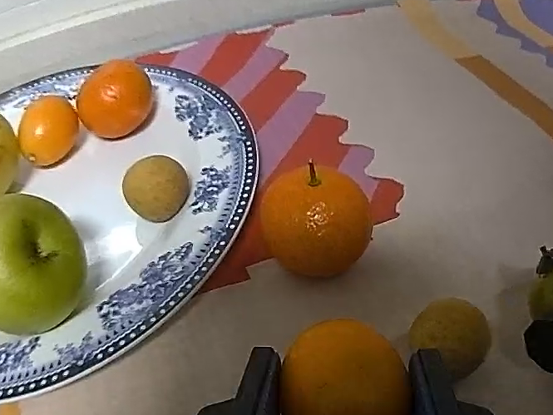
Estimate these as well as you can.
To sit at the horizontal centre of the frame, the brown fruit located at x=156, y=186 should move right.
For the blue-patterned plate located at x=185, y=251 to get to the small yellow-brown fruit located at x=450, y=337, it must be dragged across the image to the right.
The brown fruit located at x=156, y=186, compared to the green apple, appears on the right side in the image.
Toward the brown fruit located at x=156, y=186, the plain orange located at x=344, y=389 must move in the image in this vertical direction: up.
